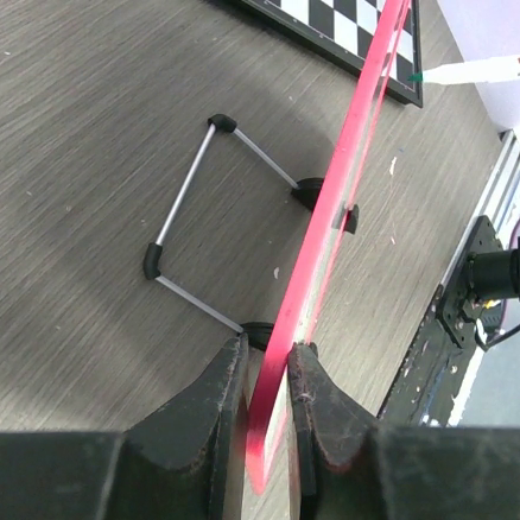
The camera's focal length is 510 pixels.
Quick sanity check: is the marker near (505,68) closer than 30 centimetres to the end effector tips? Yes or no?
=> yes
